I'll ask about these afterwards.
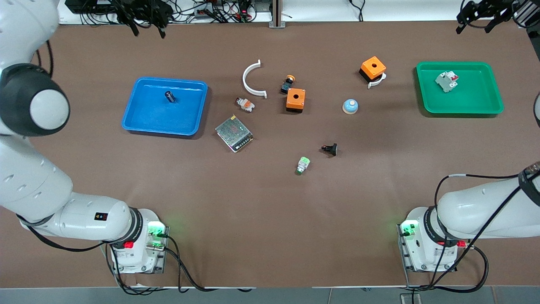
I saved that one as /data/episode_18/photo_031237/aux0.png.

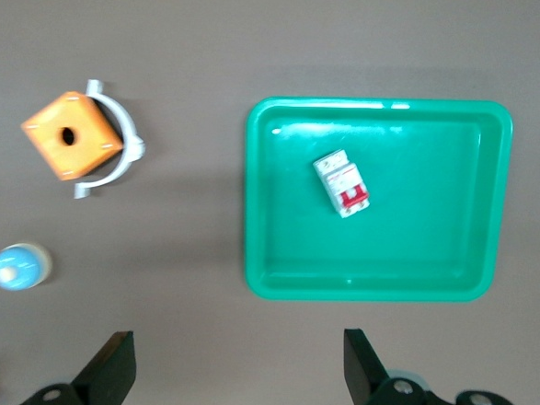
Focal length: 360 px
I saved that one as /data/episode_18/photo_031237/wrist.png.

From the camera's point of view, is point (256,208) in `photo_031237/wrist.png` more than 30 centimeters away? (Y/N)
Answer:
Y
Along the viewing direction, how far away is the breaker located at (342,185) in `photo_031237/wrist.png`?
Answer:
Approximately 41.2 centimeters
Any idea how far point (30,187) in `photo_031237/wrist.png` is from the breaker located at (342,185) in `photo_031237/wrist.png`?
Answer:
Approximately 41.3 centimeters
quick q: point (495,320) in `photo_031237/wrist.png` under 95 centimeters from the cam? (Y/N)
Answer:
Y
